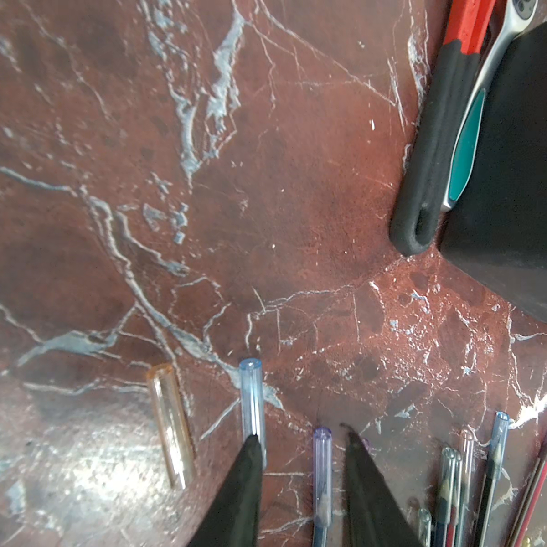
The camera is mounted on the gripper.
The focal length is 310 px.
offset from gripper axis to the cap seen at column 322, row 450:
right: 1.1 centimeters; down: 6.4 centimeters
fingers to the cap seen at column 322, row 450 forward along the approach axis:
4.3 centimeters
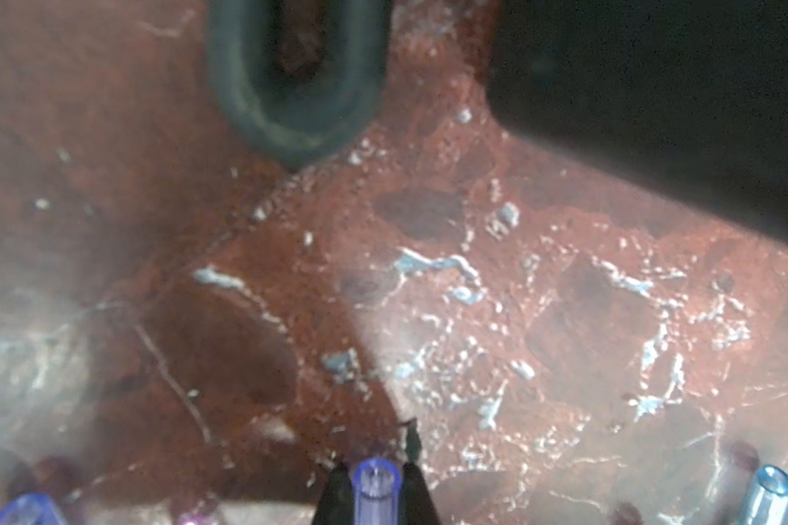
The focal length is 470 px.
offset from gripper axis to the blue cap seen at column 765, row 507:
right: 11.7 centimeters; down: 4.8 centimeters
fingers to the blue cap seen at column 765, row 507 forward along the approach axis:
2.6 centimeters
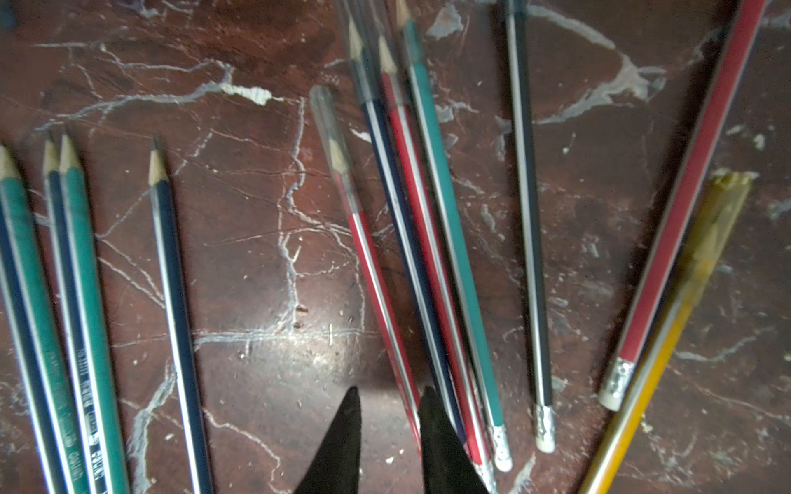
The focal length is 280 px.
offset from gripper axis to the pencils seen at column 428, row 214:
right: 1.4 centimeters; up: 5.0 centimeters
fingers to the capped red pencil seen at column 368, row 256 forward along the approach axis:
3.3 centimeters
